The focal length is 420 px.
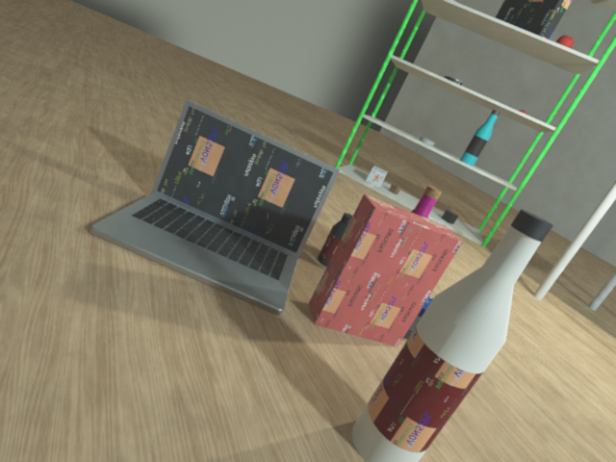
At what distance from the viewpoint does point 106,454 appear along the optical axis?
33.5 centimetres

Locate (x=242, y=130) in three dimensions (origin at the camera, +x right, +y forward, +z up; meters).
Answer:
(-0.121, 0.763, 0.185)

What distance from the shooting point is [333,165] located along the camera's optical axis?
1968 millimetres

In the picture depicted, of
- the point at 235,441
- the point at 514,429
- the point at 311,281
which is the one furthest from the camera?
the point at 311,281

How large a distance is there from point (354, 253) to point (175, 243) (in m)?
0.283

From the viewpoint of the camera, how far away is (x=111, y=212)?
68.6cm

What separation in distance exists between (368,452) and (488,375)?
0.388 metres

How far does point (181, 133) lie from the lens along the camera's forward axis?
76.7 centimetres

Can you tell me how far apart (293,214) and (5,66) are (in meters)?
0.991

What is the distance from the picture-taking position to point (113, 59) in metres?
2.010

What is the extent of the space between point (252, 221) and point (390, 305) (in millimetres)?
307

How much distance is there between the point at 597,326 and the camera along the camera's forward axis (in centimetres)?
135.3

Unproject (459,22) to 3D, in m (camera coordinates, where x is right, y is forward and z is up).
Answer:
(0.654, 1.791, 0.899)

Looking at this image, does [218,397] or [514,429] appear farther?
[514,429]

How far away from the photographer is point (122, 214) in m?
0.671

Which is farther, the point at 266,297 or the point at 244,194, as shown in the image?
the point at 244,194

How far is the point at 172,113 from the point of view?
1520 mm
